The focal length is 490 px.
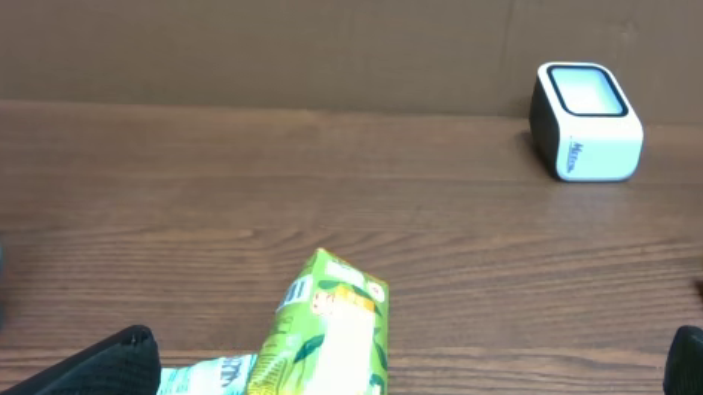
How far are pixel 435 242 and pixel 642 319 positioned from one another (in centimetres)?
16.1

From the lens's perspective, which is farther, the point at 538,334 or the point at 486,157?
the point at 486,157

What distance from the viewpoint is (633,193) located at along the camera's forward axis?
1.508ft

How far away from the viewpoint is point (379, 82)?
0.611 metres

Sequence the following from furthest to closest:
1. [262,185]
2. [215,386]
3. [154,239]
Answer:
[262,185]
[154,239]
[215,386]

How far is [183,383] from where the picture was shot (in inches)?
10.13

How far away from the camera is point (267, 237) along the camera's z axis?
1.319 ft

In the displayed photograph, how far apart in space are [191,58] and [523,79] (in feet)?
1.364

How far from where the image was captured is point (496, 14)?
1.818 ft

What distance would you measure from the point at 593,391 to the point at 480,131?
358 mm

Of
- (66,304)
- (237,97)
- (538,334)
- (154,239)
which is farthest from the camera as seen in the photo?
(237,97)

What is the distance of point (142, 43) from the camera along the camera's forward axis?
0.611 m

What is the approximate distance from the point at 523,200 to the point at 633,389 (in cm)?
20.6

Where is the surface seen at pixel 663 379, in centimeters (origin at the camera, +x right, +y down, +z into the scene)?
(5.6, 3.3, 8.2)

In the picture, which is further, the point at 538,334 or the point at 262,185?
the point at 262,185

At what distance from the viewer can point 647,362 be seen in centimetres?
29.0

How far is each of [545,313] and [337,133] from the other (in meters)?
0.323

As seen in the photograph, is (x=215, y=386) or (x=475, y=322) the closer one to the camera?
(x=215, y=386)

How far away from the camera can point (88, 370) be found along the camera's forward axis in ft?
0.267

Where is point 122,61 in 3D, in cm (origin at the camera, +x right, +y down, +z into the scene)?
(-28.1, -16.9, 62.5)

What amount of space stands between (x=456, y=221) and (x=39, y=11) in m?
0.548

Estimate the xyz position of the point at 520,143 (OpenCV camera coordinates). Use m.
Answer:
(0.198, -0.063, 0.548)

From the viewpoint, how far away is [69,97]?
2.157 feet
